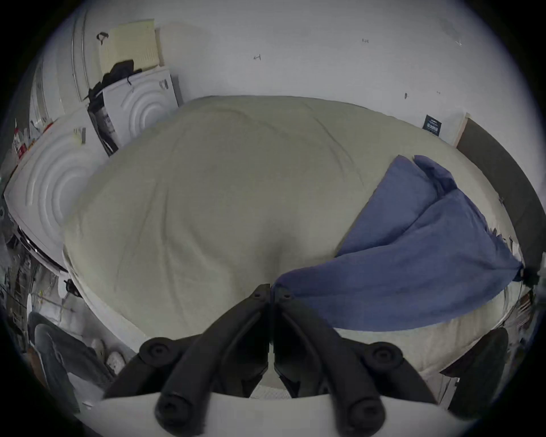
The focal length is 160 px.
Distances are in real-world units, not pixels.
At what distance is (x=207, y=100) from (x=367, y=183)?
0.972 metres

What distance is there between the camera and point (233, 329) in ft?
0.202

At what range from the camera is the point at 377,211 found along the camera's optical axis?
8.66 inches

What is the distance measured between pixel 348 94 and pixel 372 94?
6.28 inches

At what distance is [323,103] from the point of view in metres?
0.644

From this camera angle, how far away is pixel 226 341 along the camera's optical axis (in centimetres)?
5.3

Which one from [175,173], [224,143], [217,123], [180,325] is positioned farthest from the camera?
[217,123]

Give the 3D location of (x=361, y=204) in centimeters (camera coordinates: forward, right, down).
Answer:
(23.1, 14.0, -2.4)

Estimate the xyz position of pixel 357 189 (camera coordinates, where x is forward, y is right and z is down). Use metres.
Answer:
(0.251, 0.146, -0.052)

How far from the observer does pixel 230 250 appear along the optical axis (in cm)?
19.0

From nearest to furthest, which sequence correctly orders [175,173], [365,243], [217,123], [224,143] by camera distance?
[365,243] → [175,173] → [224,143] → [217,123]

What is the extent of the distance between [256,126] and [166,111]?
872mm

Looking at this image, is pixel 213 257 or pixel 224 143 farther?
pixel 224 143

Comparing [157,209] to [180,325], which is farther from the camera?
[157,209]

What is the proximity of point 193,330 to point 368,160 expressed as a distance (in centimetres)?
43.5

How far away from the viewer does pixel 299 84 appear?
76.0 cm

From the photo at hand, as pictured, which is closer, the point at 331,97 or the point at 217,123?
the point at 217,123

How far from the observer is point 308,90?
77.9cm

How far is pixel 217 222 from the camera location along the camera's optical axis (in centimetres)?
21.6

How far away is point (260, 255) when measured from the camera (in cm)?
18.5

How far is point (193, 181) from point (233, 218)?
0.128 metres

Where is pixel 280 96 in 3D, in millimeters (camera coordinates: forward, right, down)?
(788, 42, -742)

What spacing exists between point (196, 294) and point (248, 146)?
30.8cm
